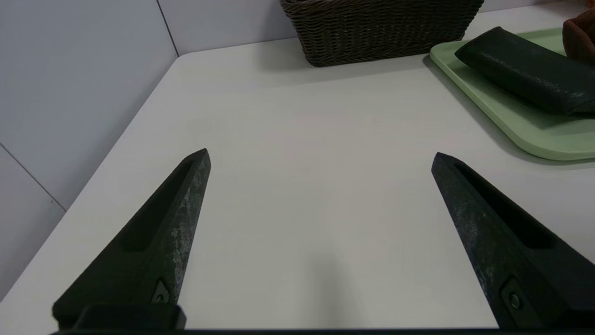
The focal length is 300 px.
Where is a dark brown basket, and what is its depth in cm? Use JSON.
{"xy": [380, 30], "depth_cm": 41.7}
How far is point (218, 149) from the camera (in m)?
0.33
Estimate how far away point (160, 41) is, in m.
0.55
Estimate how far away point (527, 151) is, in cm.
26.2
